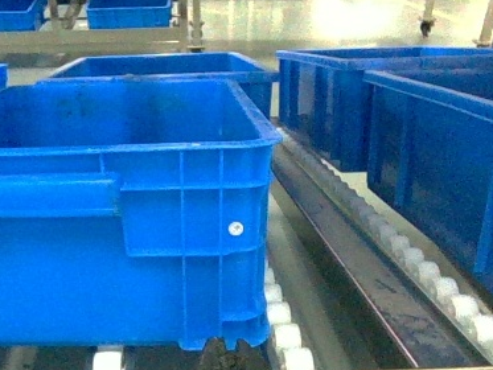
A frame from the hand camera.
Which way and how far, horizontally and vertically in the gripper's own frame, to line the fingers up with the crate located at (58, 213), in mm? 85 to the left; 88 down
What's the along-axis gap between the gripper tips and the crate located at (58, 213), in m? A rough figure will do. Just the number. 0.23
